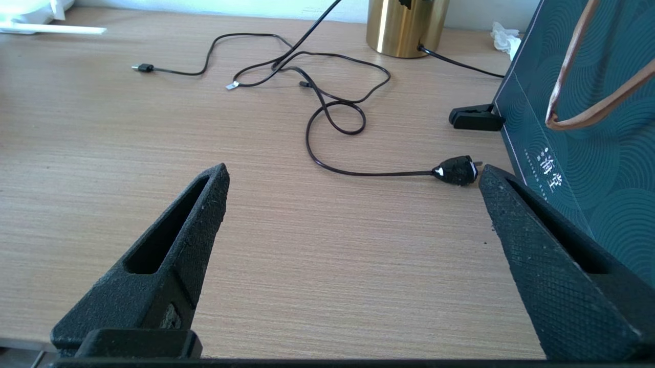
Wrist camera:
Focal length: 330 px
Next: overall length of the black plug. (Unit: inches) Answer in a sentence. The object referred to as the black plug is roughly 1.7 inches long.
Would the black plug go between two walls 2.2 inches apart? Yes.
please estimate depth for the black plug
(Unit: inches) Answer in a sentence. In camera coordinates, the black plug has a depth of 12.9 inches.
